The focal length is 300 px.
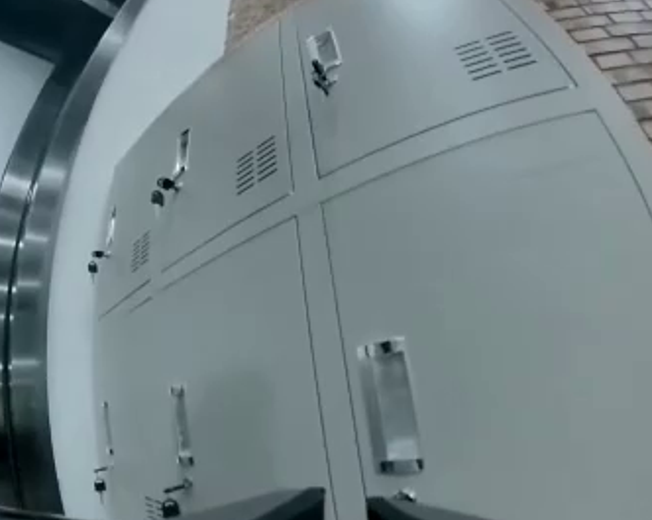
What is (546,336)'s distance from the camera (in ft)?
0.54

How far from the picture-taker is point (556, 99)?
0.689 feet

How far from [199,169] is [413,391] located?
0.44 metres

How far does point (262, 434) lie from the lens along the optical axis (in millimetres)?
255

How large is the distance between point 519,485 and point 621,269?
0.544 ft

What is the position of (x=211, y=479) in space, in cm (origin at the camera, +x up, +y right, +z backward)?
(-24.9, -14.3, -27.4)

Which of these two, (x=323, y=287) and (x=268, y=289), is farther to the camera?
(x=268, y=289)

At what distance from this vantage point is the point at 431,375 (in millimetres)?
195

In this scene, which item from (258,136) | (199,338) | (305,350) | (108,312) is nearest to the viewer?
(305,350)

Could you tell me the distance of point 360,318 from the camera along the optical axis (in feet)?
0.79

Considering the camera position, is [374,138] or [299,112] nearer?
[374,138]

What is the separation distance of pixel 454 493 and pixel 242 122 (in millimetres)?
505

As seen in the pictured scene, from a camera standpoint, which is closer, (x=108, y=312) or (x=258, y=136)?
(x=258, y=136)

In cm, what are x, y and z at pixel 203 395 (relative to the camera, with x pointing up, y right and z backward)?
(-15.4, -15.0, -31.5)

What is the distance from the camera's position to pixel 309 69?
0.39m

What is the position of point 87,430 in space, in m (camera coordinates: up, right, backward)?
(-0.329, -0.529, -0.474)

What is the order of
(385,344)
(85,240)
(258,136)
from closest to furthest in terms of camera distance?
1. (385,344)
2. (258,136)
3. (85,240)

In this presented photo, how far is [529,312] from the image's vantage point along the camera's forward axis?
0.572ft

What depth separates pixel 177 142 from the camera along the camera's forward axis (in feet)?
1.78

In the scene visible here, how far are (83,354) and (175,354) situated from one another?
393 millimetres

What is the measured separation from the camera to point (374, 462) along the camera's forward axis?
193 millimetres

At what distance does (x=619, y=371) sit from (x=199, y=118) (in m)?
0.66

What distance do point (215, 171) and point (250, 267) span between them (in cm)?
18.8
